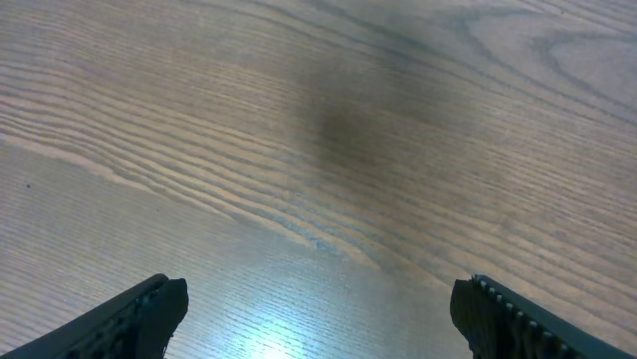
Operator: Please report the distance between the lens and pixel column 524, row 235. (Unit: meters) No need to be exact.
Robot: 0.29 meters
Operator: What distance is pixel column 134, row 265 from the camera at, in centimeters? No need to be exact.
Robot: 29 centimeters
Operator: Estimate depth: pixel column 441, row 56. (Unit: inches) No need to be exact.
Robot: 12 inches
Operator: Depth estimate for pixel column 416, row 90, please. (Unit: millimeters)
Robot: 311 millimeters
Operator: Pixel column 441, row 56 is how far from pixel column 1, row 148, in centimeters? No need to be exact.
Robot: 44 centimeters
